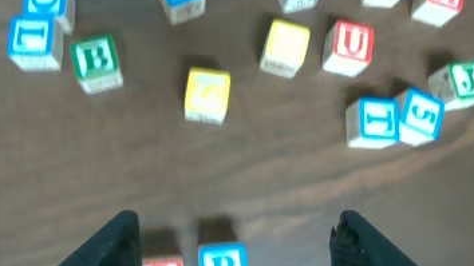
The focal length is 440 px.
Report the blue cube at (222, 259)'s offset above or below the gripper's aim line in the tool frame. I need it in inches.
Down by 6 inches
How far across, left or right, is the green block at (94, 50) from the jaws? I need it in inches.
Left by 4 inches
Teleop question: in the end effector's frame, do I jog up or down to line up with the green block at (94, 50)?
Down
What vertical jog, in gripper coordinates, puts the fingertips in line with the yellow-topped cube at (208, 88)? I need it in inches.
Down by 3 inches
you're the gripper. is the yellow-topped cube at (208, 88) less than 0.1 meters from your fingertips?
No
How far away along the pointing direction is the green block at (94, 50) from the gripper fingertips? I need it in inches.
9 inches
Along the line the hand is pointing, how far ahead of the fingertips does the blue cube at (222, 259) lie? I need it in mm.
129 millimeters
